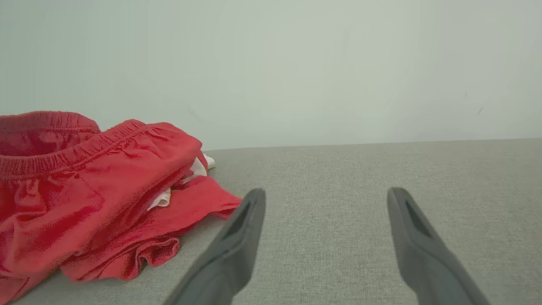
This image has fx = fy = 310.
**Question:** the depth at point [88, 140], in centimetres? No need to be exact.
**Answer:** Point [88, 140] sits about 32 cm away.

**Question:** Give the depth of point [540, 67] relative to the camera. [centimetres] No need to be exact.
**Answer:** Roughly 52 cm.

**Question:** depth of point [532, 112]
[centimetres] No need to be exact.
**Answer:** It's 55 cm away.

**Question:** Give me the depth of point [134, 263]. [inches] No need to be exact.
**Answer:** About 11 in.

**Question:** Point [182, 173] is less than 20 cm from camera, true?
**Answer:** no

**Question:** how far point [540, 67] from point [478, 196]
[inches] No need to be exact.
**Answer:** I'd say 17 in.

